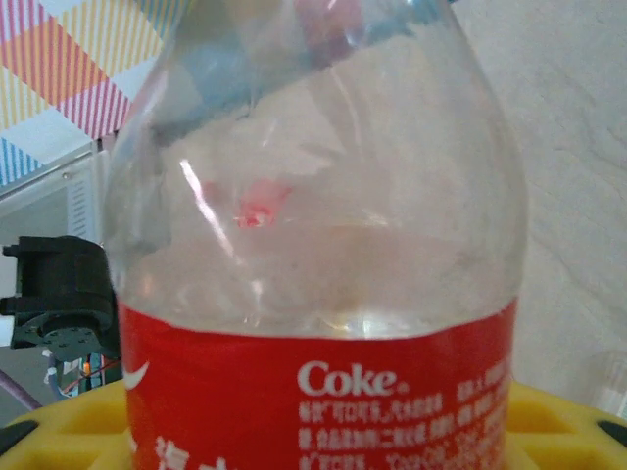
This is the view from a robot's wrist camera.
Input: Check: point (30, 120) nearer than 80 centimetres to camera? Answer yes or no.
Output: yes
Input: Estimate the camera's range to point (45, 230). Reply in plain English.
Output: I'd say 51.7 centimetres.
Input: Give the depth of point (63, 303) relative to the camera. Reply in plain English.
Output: Close to 28.1 centimetres.
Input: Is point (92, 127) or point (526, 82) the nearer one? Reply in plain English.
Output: Going with point (526, 82).
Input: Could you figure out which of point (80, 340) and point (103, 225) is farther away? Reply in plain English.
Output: Point (103, 225) is more distant.
